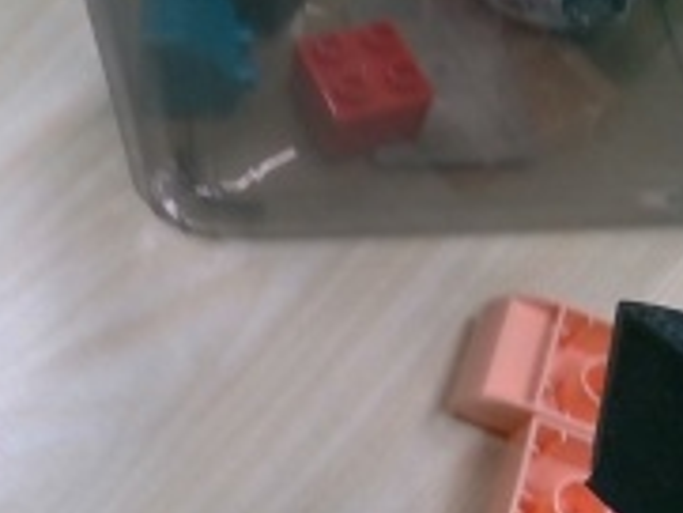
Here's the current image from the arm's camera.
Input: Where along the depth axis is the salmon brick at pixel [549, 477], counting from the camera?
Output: 199 mm.
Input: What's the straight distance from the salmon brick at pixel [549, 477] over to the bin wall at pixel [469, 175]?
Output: Straight line: 77 mm.
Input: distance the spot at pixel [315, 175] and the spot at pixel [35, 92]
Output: approx 109 mm
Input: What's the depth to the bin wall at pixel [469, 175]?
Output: Its depth is about 220 mm.
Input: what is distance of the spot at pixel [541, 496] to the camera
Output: About 196 mm.
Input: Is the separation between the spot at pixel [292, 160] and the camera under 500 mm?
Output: Yes.
